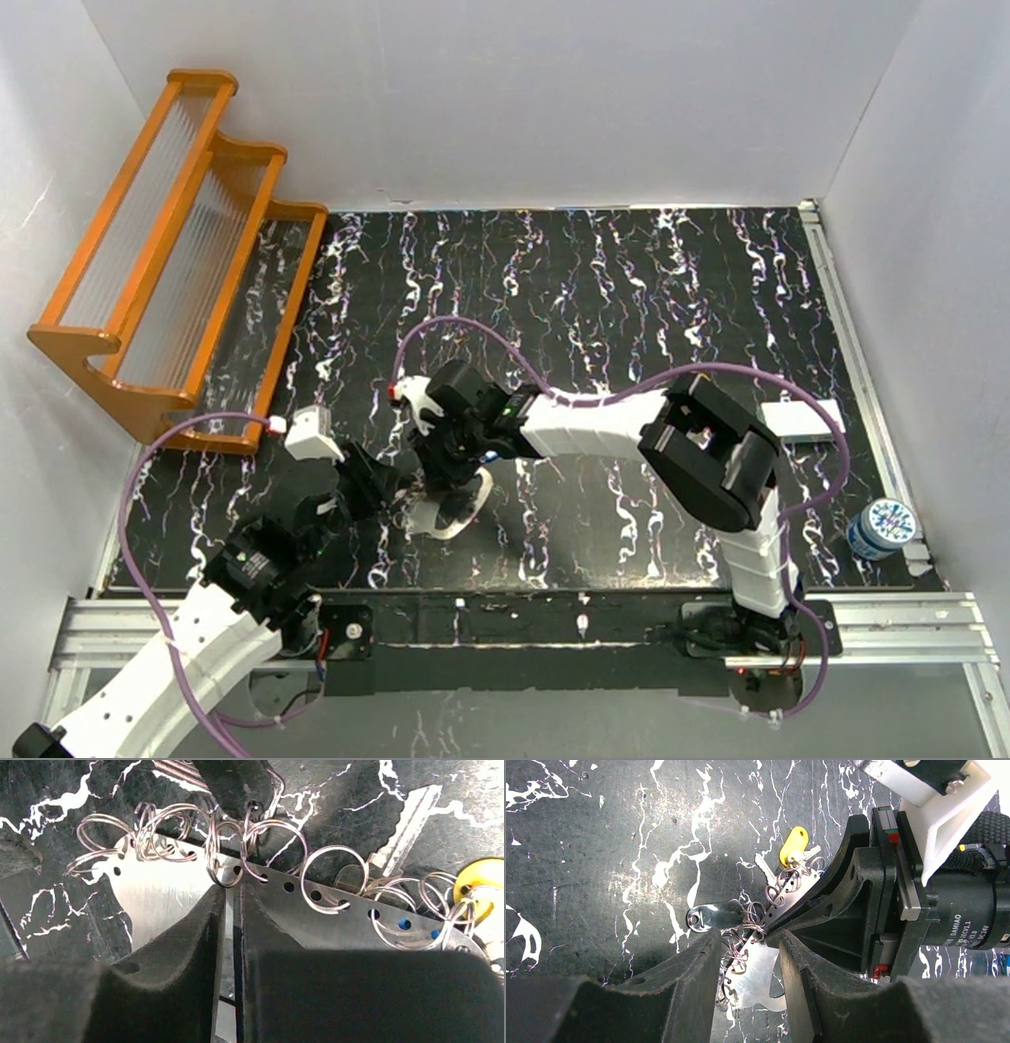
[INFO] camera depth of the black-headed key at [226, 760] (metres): 0.148
